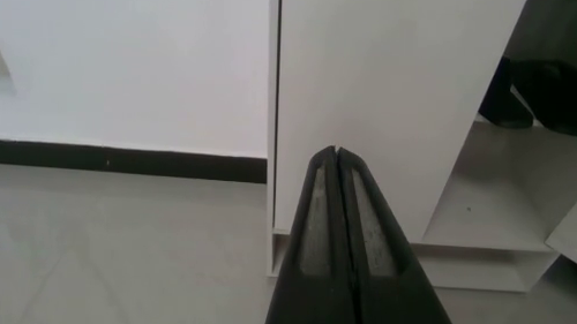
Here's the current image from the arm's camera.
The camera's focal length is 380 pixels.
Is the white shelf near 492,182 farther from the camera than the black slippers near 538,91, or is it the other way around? The white shelf lies farther out.
